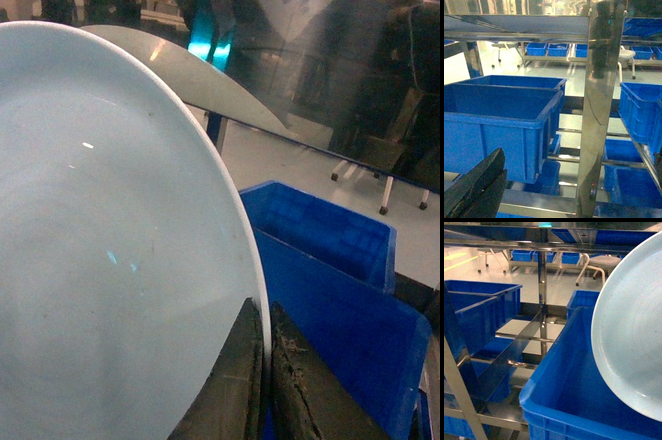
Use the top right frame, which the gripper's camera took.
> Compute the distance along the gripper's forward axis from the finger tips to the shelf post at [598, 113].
5.9in
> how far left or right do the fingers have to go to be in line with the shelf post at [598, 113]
right 1.5in
